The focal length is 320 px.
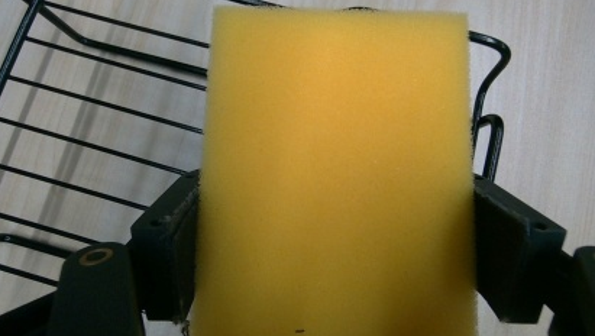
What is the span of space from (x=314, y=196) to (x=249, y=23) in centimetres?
4.4

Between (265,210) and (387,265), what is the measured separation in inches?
1.22

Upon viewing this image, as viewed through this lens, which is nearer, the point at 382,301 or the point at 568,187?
the point at 382,301

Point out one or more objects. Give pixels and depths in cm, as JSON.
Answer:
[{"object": "yellow sponge", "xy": [335, 173], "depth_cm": 7.3}]

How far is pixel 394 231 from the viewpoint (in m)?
0.07

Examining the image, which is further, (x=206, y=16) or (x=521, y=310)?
(x=206, y=16)

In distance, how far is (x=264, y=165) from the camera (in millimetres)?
73

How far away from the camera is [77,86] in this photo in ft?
0.53

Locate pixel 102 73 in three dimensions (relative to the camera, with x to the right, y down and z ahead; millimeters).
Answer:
(-100, -49, 161)

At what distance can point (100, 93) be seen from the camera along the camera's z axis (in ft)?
0.53

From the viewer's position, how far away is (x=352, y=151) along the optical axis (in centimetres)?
7.4

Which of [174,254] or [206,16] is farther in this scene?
[206,16]

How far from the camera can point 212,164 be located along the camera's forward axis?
0.08 metres

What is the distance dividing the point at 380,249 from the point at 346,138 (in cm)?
2.7

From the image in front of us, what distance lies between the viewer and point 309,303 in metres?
0.07

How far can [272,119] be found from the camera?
0.07 metres

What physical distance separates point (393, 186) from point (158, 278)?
56 mm

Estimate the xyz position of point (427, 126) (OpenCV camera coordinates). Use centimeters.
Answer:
(3.1, -1.0, 7.5)
